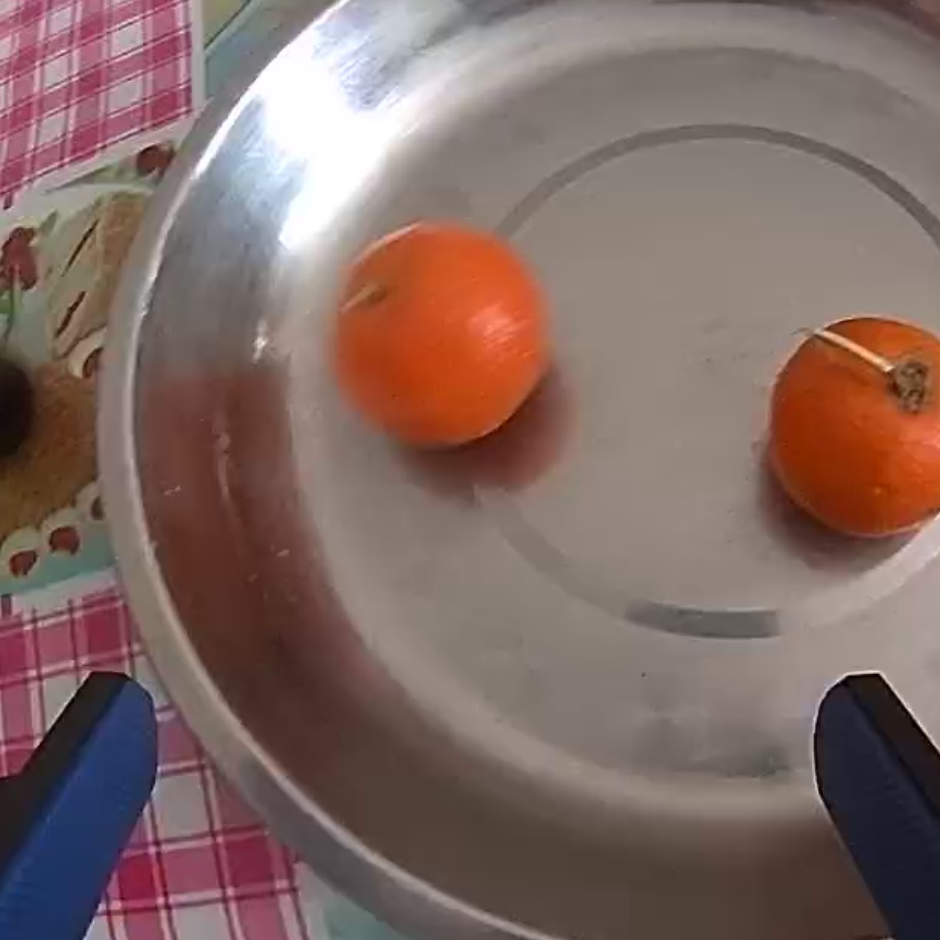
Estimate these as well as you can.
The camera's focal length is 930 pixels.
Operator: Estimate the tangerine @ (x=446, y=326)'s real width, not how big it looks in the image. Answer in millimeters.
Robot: 37
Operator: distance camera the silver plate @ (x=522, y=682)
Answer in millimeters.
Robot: 165
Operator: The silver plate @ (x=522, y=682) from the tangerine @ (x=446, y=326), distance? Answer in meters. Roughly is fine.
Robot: 0.06
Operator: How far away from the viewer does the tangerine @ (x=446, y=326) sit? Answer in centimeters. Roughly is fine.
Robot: 16
